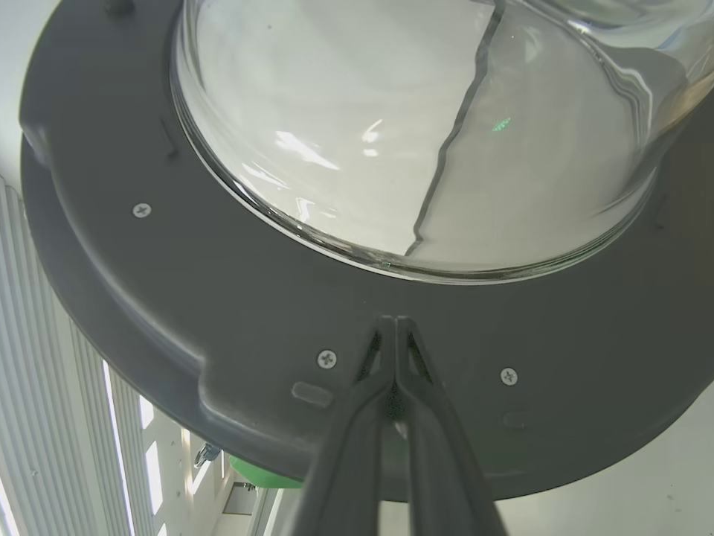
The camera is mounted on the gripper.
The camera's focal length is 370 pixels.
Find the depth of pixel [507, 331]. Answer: 13.1 cm
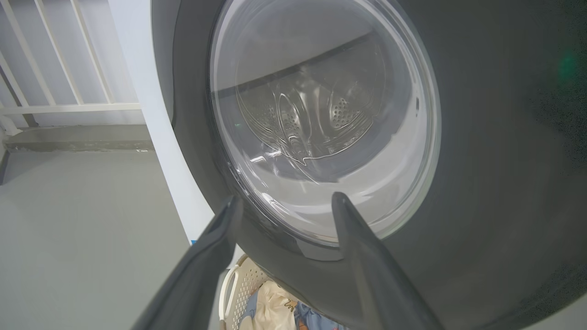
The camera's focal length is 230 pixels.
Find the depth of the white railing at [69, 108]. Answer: 110.1 cm
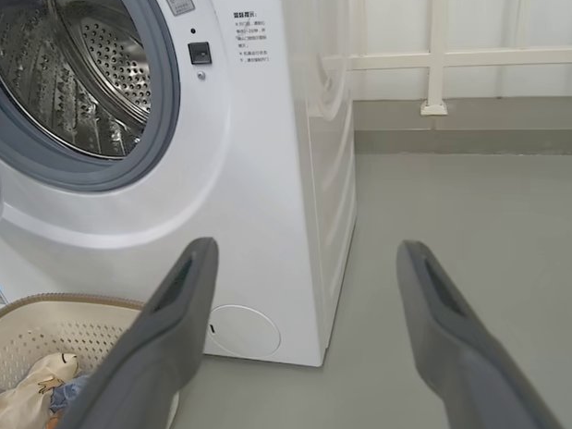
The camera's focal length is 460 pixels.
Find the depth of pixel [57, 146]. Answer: 60.1 cm
